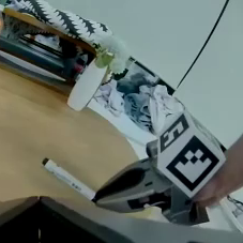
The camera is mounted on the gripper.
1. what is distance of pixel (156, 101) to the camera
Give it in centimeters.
135.9 centimeters
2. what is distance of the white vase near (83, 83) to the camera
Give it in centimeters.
56.5 centimeters
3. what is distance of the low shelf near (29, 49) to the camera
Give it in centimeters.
100.4 centimeters
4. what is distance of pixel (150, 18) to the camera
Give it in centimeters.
112.5 centimeters
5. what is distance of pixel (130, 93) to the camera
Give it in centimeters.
146.0 centimeters
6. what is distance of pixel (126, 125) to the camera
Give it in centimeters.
122.2 centimeters
